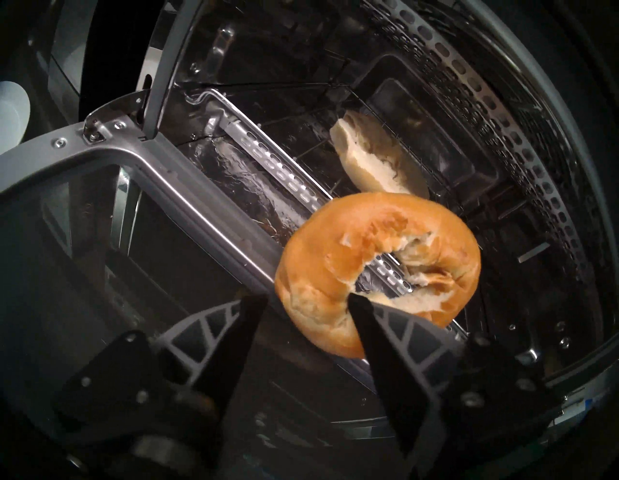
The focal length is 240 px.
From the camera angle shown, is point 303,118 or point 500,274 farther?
point 303,118

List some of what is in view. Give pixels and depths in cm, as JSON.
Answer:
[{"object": "rack", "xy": [317, 151], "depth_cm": 30.0}]

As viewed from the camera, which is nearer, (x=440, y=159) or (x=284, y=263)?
(x=284, y=263)

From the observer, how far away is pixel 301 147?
0.920 feet

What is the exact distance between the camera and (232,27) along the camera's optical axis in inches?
4.62

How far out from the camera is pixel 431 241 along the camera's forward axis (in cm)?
10.7

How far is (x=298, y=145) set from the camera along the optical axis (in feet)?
0.916

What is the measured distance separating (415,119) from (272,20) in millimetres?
284

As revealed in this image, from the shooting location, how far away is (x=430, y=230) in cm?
10.7

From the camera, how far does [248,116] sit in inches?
8.14

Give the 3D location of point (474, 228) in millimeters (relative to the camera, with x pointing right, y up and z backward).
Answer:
(268, 8, -352)

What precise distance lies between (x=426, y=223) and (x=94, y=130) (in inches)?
7.42

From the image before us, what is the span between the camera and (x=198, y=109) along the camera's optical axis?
155 millimetres

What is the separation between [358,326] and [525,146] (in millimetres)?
151

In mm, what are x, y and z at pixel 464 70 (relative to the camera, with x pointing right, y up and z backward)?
(93, 96, -117)

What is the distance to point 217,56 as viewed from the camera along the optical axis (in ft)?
0.418

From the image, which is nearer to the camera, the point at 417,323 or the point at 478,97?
the point at 417,323

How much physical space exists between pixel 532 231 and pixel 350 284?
0.902 feet
